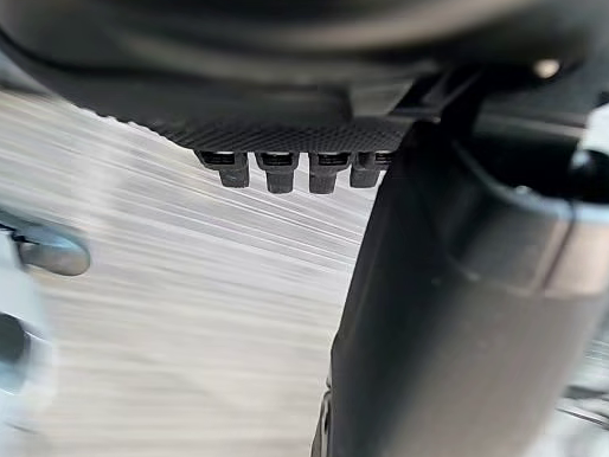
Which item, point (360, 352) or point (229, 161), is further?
point (229, 161)

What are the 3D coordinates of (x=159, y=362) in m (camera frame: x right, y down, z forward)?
(-0.326, 0.304, 0.777)

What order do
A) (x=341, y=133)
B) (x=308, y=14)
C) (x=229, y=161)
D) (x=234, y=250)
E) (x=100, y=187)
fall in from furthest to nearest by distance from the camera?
(x=234, y=250) > (x=100, y=187) > (x=229, y=161) > (x=341, y=133) > (x=308, y=14)

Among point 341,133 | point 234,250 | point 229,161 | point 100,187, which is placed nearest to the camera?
point 341,133

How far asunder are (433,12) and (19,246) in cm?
66.8

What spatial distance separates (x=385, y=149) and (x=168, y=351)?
814 mm

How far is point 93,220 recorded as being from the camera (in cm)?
59.4

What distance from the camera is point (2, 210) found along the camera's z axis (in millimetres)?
532

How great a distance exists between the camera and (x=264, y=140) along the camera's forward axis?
7.8 centimetres

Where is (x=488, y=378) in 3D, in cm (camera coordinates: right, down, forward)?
(2.5, 2.1, 4.8)

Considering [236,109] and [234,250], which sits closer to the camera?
[236,109]

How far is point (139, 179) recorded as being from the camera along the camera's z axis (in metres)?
0.599

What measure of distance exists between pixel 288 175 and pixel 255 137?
11.2 cm

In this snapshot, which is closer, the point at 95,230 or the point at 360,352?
the point at 360,352

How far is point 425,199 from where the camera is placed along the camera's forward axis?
0.049 metres

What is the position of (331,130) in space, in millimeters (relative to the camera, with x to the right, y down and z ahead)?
(5, -17, 65)

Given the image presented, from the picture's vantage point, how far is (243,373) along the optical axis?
2.951 feet

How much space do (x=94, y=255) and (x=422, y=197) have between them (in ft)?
2.264

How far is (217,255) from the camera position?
2.369ft

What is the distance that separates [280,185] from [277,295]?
2.200 ft

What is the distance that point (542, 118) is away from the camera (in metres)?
0.045

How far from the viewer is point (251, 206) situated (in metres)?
0.708

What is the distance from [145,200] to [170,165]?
7.7 centimetres
